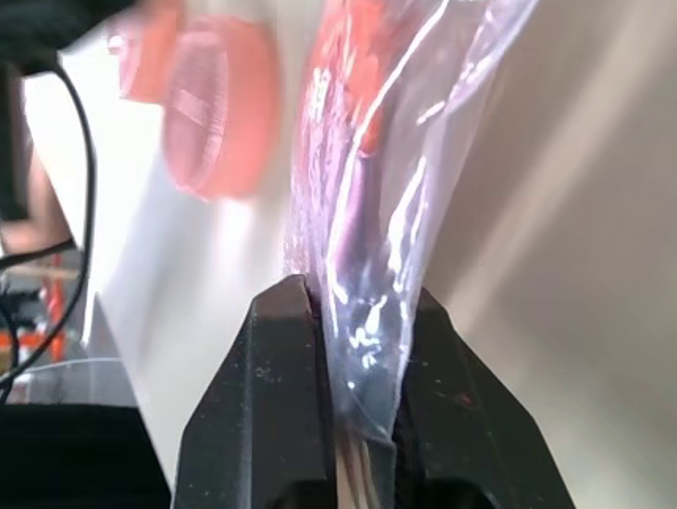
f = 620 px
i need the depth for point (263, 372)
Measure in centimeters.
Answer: around 6.6 cm
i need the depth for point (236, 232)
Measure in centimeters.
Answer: around 19.4 cm
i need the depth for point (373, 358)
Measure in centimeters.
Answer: around 7.1 cm
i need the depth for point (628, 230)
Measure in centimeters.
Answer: around 8.8 cm
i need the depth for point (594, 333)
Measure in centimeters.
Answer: around 9.2 cm
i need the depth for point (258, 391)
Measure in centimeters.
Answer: around 6.4 cm
